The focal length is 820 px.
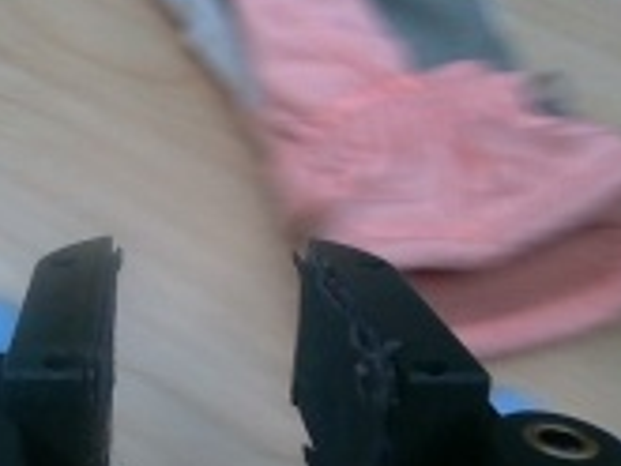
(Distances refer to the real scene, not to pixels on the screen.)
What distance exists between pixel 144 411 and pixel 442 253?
78 mm

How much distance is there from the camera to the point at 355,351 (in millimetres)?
84

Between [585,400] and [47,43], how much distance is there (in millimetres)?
192

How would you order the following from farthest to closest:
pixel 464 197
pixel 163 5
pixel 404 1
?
pixel 163 5, pixel 404 1, pixel 464 197

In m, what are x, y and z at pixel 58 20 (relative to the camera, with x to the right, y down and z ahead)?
(-0.086, -0.073, 0.273)

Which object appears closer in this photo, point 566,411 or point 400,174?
point 400,174

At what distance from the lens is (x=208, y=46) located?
256 millimetres

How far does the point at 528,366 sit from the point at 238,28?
4.70 inches

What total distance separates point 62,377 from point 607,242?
179mm

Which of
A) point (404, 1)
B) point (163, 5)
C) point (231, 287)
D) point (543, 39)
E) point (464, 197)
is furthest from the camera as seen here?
point (543, 39)

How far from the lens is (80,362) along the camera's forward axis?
0.072 metres

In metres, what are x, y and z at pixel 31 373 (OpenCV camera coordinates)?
(-0.025, 0.013, 0.070)

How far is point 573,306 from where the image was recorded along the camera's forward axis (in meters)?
0.226

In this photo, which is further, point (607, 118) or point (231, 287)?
point (607, 118)

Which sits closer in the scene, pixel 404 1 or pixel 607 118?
pixel 404 1

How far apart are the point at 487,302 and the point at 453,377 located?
14.1 centimetres

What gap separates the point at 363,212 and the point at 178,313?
0.055 meters

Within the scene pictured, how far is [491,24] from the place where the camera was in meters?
0.256

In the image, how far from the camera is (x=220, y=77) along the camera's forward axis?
25.6 cm

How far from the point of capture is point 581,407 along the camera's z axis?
0.735ft

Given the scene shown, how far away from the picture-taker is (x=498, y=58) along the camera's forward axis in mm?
245

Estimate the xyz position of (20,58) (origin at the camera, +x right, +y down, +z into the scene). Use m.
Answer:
(-0.094, -0.058, 0.258)

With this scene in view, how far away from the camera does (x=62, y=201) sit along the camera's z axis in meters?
0.226
